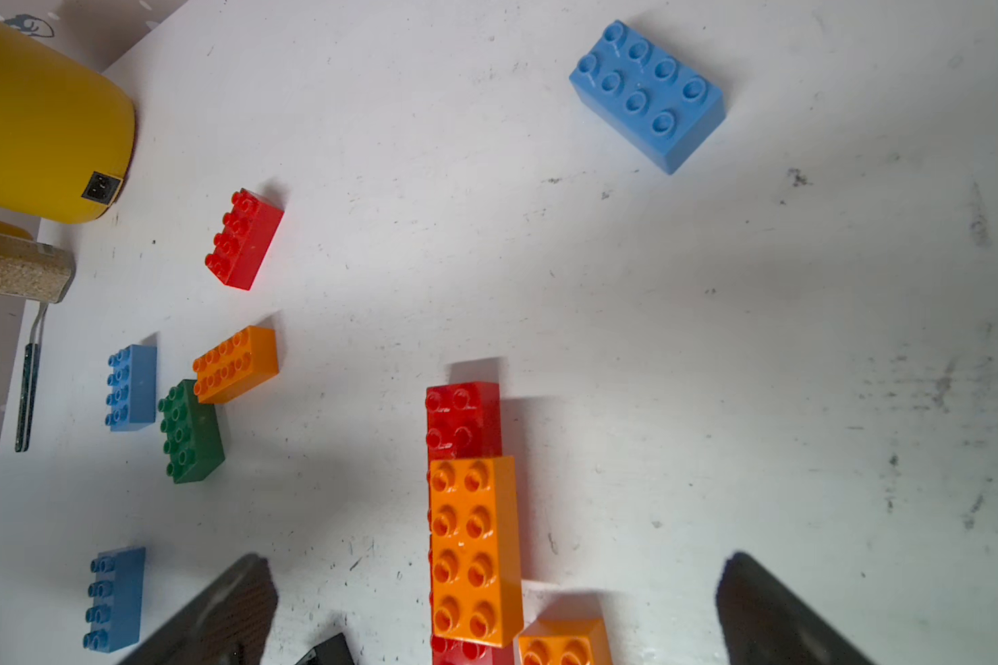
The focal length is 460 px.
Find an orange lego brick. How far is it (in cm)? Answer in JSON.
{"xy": [239, 364], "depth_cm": 30.4}
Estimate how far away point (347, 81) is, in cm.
33.2
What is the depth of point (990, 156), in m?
0.153
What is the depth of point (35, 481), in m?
0.484
